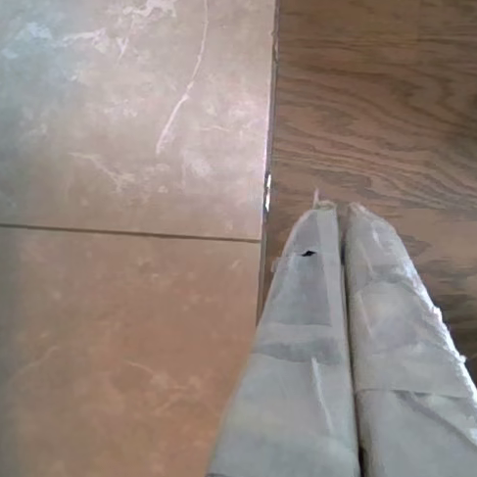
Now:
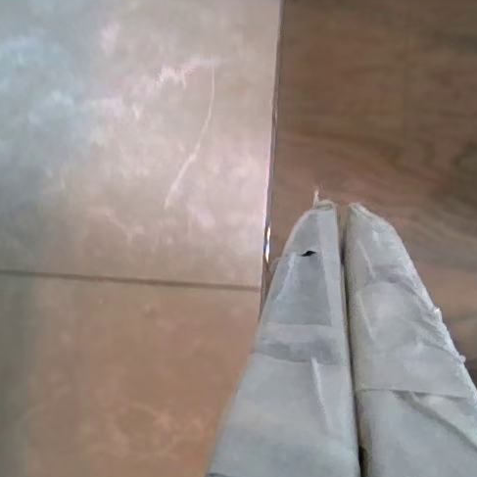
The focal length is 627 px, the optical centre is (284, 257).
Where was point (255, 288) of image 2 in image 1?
[254, 241]
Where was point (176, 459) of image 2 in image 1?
[175, 418]
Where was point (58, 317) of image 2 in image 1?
[45, 272]
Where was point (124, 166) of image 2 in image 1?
[110, 107]
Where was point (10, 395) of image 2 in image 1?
out of view
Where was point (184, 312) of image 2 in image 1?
[179, 267]
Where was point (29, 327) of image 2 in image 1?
[16, 283]
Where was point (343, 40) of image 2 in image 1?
out of view
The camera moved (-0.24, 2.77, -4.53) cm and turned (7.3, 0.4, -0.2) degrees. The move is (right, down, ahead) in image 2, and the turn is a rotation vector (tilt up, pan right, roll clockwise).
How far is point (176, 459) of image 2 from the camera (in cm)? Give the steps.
Match in image 1: (175, 418)
Lens distortion: small
Corrected for the turn = (175, 418) rotated by (-7.3, -0.4, 0.2) degrees = (165, 506)
Disparity in y = 506 - 459 = 47 px
Pixels from centre = 506 - 257 = 249 px
Depth = (focal length * move down - pixels from centre * move ahead) / disparity = (627 * 2.77 - 249 * (-4.53)) / 47 = (1736.79 - (-1127.97)) / 47 = 2864.76 / 47 = 61.0 cm
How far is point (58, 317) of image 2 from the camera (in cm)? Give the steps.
Match in image 1: (45, 272)
Lens distortion: small
Corrected for the turn = (45, 272) rotated by (-7.3, -0.4, 0.2) degrees = (37, 352)
Disparity in y = 352 - 317 = 35 px
Pixels from centre = 352 - 257 = 95 px
Depth = (focal length * move down - pixels from centre * move ahead) / disparity = (627 * 2.77 - 95 * (-4.53)) / 35 = (1736.79 - (-430.35)) / 35 = 2167.14 / 35 = 61.9 cm
